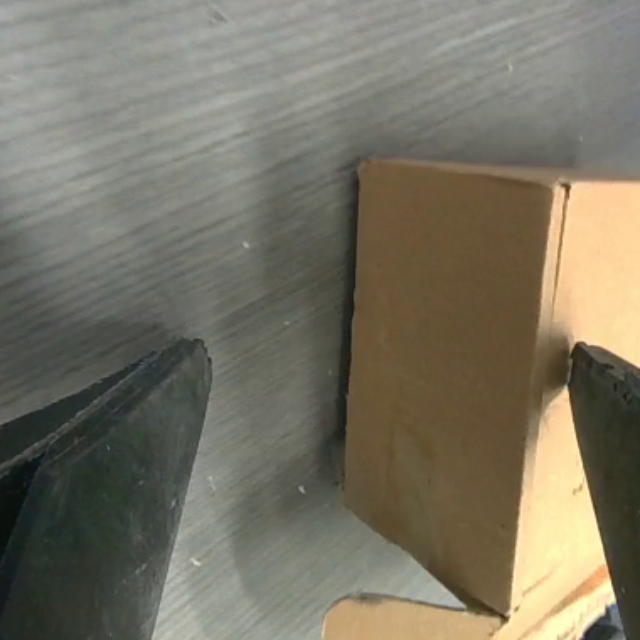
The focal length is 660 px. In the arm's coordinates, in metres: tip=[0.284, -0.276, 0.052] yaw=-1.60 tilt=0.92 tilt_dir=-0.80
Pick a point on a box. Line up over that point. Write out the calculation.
Box: at (492, 266)
Spot straight below the gripper: (294, 313)
Gap right in the image ≈ 0.015 m
Gap up in the image ≈ 0.020 m
Image right, in the arm's axes = (cos(yaw), sin(yaw)) = (cos(-1.60), sin(-1.60)) = (-0.029, -1.000)
Image up, in the arm's axes = (-sin(yaw), cos(yaw)) = (1.000, -0.029)
Move = gap right × image right + gap up × image up = 0.015 × (-0.029, -1.000) + 0.020 × (1.000, -0.029) = (0.020, -0.016) m
Target = tip + move = (0.284, -0.276) + (0.020, -0.016) = (0.304, -0.292) m
Distance to move = √(0.020² + (-0.016)²) = 0.026 m
Lined up before the move (within 0.02 m)? 0.026 ≥ 0.02, so no
